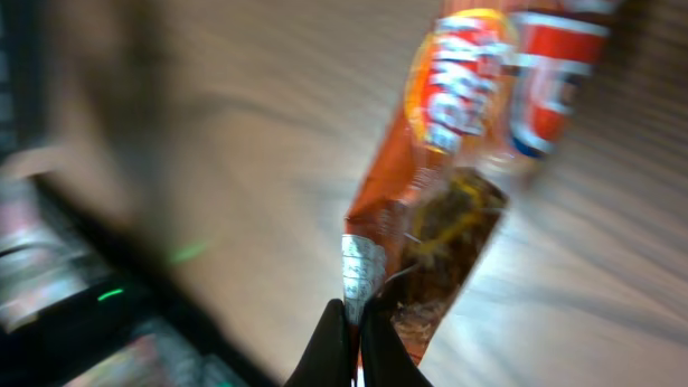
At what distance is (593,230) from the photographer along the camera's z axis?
136mm

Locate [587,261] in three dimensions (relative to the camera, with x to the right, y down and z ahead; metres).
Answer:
(0.095, 0.026, 0.140)

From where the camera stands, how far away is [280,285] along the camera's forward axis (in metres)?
0.24

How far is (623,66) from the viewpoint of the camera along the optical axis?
117 mm

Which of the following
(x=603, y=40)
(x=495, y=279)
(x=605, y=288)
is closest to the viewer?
(x=603, y=40)

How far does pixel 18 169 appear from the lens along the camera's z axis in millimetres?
405

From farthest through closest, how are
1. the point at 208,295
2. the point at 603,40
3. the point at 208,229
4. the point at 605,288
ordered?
1. the point at 208,295
2. the point at 208,229
3. the point at 605,288
4. the point at 603,40

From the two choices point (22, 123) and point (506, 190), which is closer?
point (506, 190)

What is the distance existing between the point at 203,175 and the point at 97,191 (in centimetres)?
16.1

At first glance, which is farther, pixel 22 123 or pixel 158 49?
pixel 22 123

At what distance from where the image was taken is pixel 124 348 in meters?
0.31

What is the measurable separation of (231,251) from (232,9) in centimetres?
15.5

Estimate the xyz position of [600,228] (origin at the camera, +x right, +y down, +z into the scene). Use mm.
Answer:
(96, 13, 134)

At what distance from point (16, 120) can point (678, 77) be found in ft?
1.48

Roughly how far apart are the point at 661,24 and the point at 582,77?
0.078 ft

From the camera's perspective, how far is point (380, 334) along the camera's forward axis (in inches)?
2.82

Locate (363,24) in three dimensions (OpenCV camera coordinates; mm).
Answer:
(8, -75, 160)

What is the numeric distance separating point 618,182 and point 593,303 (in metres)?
0.05

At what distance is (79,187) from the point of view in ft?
1.17

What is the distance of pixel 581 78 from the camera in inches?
4.86

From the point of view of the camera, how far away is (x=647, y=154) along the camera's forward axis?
0.12 m

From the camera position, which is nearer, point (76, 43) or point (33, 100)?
point (76, 43)

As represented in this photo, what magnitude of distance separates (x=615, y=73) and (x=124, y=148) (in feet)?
1.04
